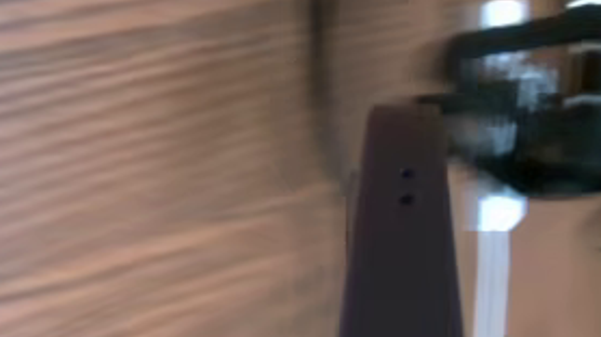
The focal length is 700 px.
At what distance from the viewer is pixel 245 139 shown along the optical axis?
0.384m

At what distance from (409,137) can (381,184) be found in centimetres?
1.2

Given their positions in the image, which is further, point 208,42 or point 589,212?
point 589,212

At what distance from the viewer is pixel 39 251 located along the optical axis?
29.7cm

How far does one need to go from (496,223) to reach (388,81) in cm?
20.7

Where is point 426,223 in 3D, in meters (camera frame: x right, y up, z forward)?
(0.017, -0.007, 0.092)

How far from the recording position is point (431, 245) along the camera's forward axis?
8.9 centimetres

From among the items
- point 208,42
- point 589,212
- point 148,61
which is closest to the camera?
point 148,61

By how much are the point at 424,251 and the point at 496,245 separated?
622mm

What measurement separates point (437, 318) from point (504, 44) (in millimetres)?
209

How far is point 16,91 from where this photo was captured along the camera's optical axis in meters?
0.283

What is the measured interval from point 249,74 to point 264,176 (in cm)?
5.7

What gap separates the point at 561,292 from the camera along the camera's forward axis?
88.4 centimetres

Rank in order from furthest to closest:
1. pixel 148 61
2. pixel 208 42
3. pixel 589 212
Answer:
1. pixel 589 212
2. pixel 208 42
3. pixel 148 61

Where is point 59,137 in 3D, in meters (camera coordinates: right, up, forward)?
(-0.094, 0.012, 0.299)

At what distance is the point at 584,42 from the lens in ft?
0.864

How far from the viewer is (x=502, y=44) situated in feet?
0.878

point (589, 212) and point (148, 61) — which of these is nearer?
point (148, 61)

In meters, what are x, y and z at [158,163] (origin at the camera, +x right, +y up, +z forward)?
(-0.064, 0.002, 0.340)

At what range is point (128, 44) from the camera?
12.61 inches

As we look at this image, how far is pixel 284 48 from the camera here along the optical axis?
0.401m

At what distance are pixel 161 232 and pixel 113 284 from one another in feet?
0.107
